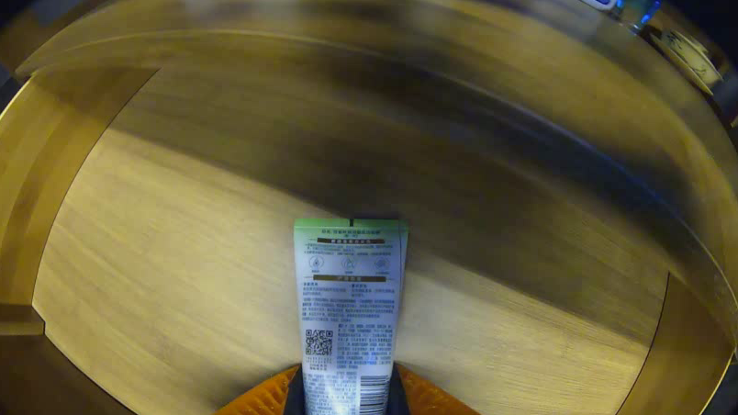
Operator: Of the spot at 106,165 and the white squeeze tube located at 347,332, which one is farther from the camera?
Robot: the spot at 106,165
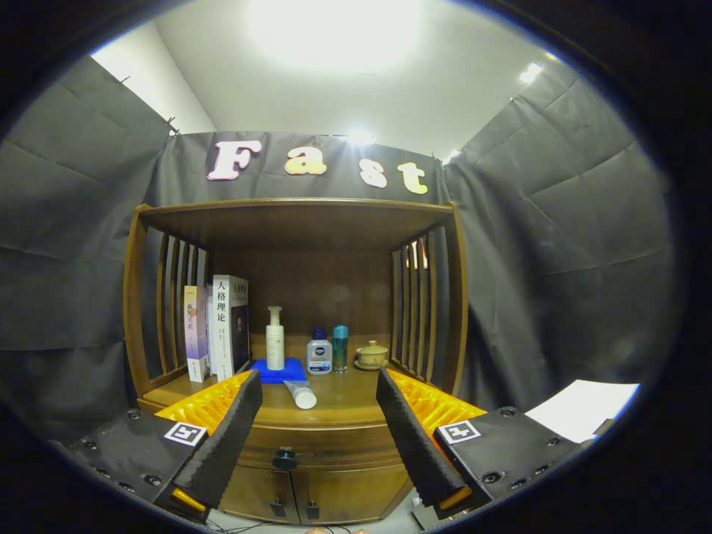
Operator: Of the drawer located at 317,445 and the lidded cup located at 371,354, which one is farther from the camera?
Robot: the lidded cup
